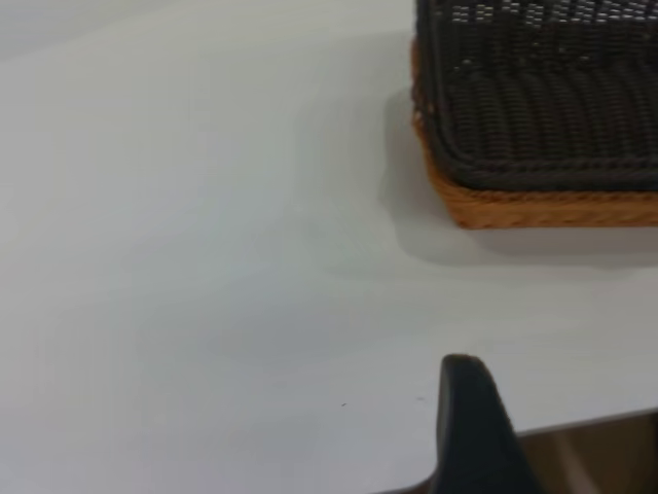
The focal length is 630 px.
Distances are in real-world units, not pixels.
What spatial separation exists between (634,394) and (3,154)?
0.596 metres

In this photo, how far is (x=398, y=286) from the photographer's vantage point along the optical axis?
53.2 cm

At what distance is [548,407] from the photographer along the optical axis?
48.7cm

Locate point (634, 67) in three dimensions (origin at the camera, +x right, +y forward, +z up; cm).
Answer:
(29.0, 61.8, 18.2)

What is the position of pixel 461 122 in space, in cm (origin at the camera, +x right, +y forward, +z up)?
(11.4, 57.6, 12.0)

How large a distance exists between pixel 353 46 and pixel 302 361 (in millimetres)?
349

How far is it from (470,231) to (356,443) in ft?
0.697

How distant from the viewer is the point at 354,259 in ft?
1.780

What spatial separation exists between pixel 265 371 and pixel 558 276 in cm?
26.0

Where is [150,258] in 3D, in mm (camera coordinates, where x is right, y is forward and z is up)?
(-157, 535, -4)

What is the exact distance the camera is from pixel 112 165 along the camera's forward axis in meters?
0.579

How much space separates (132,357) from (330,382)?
6.13 inches

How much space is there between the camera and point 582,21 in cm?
60.3

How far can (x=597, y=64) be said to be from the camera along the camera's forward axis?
0.622 m

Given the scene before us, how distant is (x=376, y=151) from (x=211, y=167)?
156mm

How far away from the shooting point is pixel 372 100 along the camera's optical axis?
63.0 cm

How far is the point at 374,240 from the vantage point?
1.813ft

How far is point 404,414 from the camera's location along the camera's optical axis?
0.480 m
